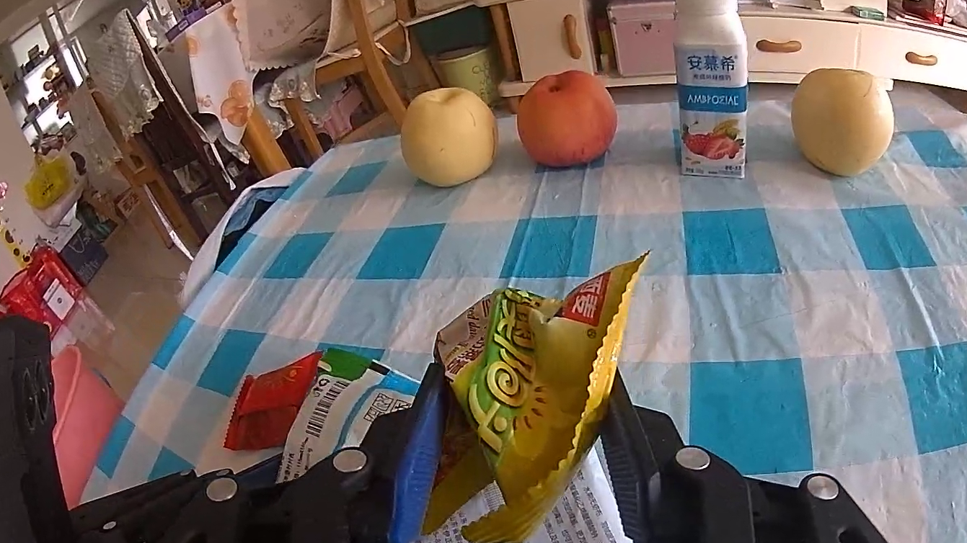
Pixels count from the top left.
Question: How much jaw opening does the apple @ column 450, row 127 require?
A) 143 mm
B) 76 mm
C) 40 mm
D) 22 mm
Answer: B

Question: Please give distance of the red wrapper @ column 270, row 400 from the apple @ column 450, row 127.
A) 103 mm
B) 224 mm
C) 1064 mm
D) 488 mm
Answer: B

